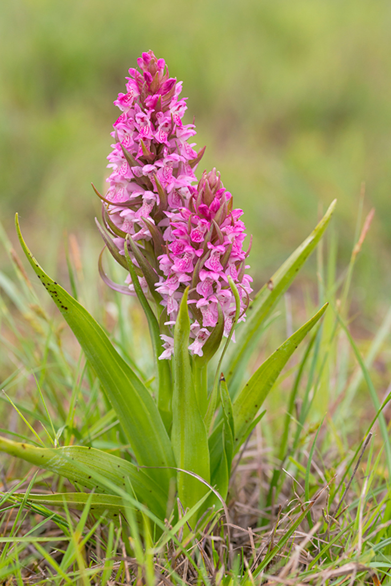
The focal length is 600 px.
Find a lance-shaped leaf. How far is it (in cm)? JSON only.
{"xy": [116, 381], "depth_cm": 20.5}
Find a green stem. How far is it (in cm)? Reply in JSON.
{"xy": [200, 386], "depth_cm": 21.2}
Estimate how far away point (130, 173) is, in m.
0.197
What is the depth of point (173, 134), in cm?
19.7
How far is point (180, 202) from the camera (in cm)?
19.9
